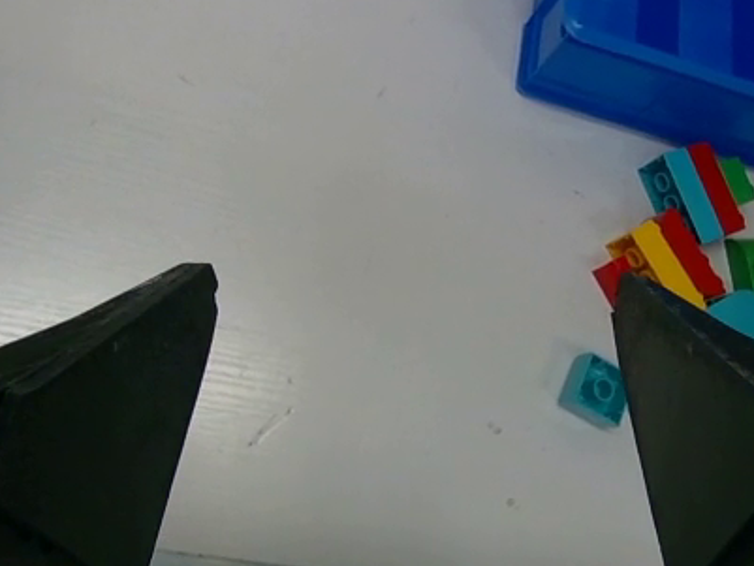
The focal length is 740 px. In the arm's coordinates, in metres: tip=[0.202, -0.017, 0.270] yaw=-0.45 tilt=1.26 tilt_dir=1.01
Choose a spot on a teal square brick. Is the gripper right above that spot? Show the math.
Teal square brick: at (593, 390)
Going straight down, the gripper lands at: (271, 405)
Gap right in the picture ~ 0.176 m
Gap up in the picture ~ 0.012 m
Picture right, in the arm's axes = (cos(yaw), sin(yaw)) = (cos(-0.45), sin(-0.45)) = (0.900, -0.435)
Picture up, in the arm's axes = (-sin(yaw), cos(yaw)) = (0.435, 0.900)
Move = gap right * picture right + gap up * picture up = 0.176 * (0.900, -0.435) + 0.012 * (0.435, 0.900) = (0.164, -0.066) m
Target = tip + move = (0.202, -0.017) + (0.164, -0.066) = (0.366, -0.083) m
Length of the move = sqrt(0.164**2 + (-0.066)**2) = 0.177 m
Lined up (within 0.02 m)? 0.177 >= 0.02, so no
